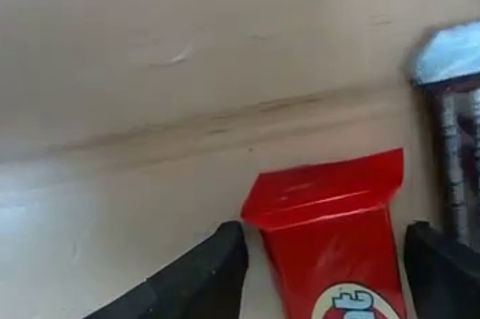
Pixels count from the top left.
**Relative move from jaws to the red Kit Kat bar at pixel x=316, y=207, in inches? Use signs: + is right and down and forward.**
(-0.1, -0.6, -0.4)

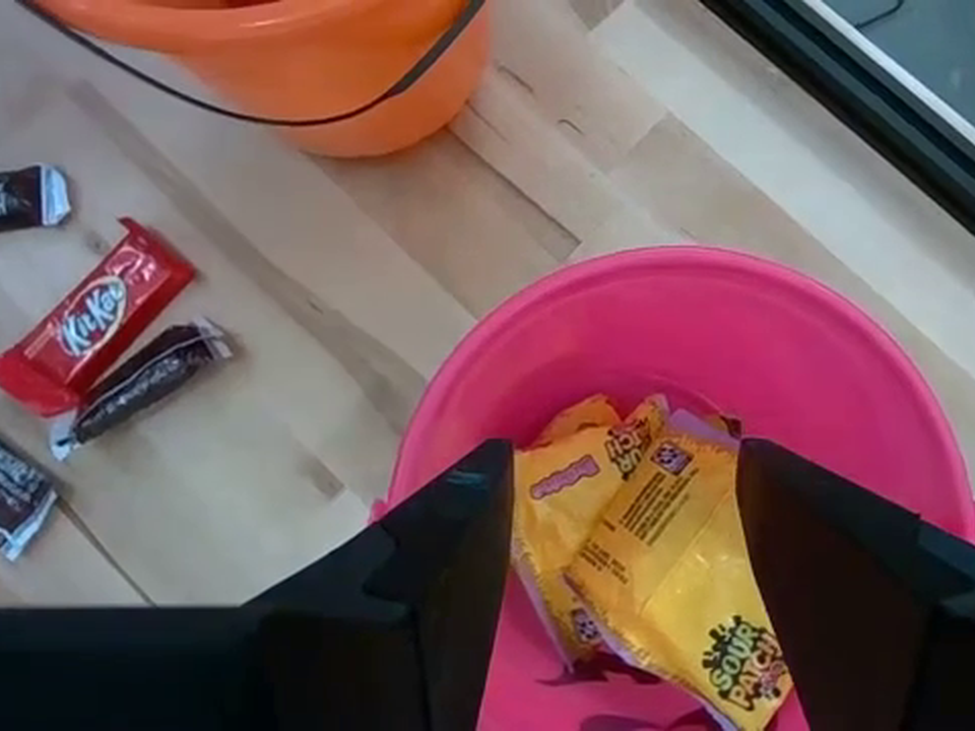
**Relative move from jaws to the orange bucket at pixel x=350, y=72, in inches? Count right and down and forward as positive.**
(-3.1, -2.7, 4.5)

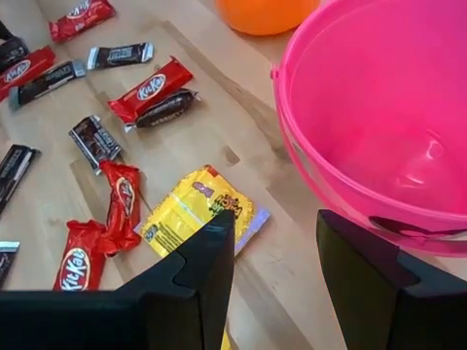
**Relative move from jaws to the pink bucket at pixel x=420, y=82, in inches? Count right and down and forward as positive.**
(4.1, -1.5, 5.1)

